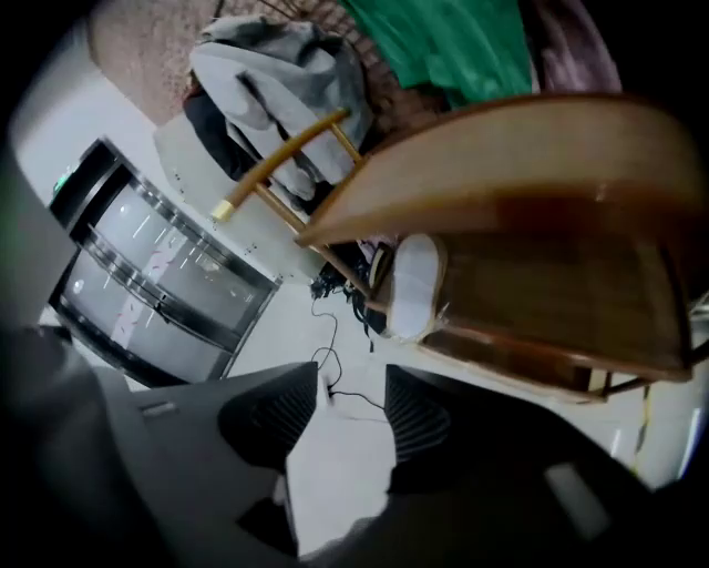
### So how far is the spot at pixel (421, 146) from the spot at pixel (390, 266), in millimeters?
294 mm

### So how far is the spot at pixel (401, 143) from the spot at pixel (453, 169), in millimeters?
247 mm

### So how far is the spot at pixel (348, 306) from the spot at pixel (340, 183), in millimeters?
872 mm

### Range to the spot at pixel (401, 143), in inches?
11.7 in

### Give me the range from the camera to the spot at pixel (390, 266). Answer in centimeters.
45.3 cm

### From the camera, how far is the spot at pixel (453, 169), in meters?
0.138 m

